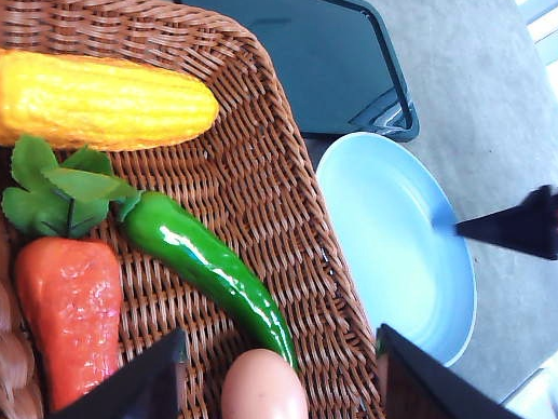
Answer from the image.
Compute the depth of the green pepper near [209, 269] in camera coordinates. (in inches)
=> 10.2 in
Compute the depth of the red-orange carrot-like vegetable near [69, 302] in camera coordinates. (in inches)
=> 8.0 in
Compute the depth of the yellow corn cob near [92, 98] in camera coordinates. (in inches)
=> 9.1 in
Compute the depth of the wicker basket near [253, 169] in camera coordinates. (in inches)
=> 12.3 in
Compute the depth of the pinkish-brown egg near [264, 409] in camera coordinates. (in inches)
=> 9.3 in
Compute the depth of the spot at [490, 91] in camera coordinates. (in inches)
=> 28.1 in
